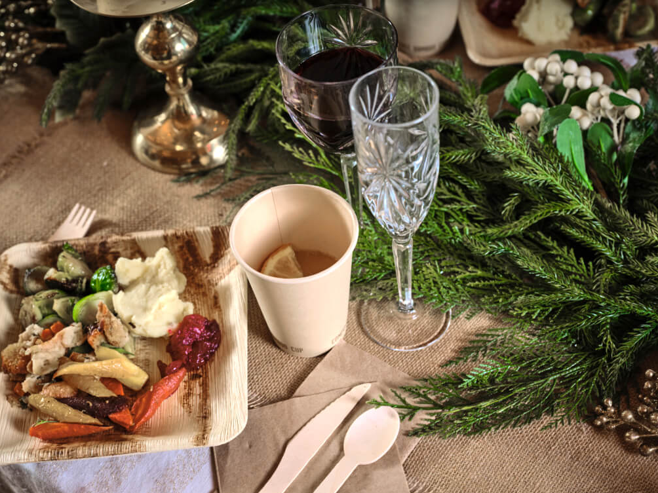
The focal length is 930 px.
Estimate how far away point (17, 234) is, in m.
0.778
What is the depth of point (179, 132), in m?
0.820
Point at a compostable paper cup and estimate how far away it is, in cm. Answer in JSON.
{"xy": [305, 231], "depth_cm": 64.0}
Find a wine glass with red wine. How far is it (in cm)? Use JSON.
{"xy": [332, 72], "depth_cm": 60.7}
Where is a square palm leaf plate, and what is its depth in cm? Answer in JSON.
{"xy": [179, 413], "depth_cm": 60.8}
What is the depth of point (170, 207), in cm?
79.0
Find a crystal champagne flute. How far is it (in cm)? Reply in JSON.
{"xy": [398, 191], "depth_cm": 56.1}
